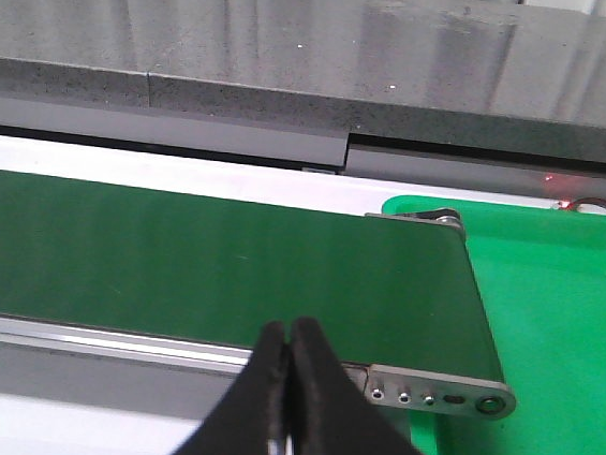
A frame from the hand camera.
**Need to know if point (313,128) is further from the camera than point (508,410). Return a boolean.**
True

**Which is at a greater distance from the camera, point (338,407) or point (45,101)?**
Point (45,101) is farther.

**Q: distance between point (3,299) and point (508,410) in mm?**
Somewhere around 297 millimetres.

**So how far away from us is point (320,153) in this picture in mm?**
609 millimetres or so.

